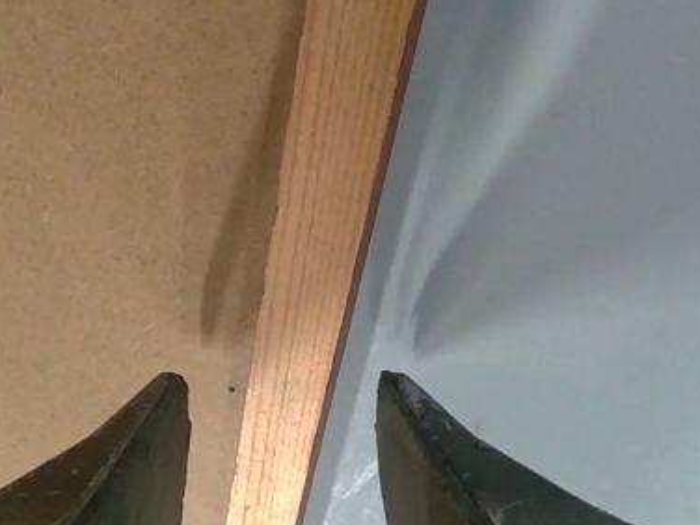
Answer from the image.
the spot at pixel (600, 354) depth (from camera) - 14.5cm
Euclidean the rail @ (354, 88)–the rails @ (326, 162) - 1.2cm
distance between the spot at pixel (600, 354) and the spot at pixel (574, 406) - 1.3cm
